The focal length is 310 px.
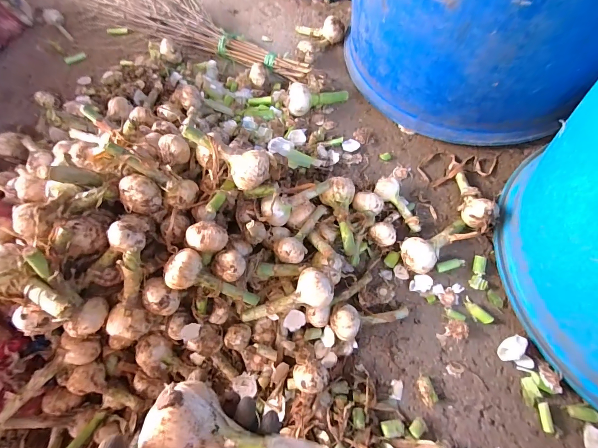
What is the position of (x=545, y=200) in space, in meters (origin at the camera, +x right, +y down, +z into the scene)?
(0.336, -0.032, 0.417)

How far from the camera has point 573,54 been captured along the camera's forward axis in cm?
43.6

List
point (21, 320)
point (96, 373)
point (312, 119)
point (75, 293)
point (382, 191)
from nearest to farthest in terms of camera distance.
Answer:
point (21, 320) → point (75, 293) → point (96, 373) → point (382, 191) → point (312, 119)

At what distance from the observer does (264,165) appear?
0.442 m

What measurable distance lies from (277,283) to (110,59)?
0.785 meters

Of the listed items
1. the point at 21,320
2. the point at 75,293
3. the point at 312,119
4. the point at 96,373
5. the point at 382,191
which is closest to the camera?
the point at 21,320

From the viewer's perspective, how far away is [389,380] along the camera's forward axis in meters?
0.470

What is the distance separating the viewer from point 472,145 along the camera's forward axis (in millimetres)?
630

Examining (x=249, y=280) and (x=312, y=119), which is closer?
(x=249, y=280)

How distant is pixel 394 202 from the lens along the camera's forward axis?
0.561 metres

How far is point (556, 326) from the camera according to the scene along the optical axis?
43.3 centimetres

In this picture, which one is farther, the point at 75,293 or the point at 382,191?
the point at 382,191

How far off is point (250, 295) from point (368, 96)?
0.519 m

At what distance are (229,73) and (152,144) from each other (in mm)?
419

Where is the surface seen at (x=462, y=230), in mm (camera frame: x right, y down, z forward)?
(298, 11, 556)

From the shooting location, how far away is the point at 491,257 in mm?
535

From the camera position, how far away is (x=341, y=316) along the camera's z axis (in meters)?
0.464

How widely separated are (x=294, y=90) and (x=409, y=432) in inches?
24.82

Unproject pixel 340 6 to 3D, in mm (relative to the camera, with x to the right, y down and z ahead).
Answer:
(116, -599, 841)

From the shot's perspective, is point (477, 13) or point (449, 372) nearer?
point (477, 13)

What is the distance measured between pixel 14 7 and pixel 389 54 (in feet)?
3.385

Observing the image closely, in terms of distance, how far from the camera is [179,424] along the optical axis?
20.7cm

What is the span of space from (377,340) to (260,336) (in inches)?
7.46
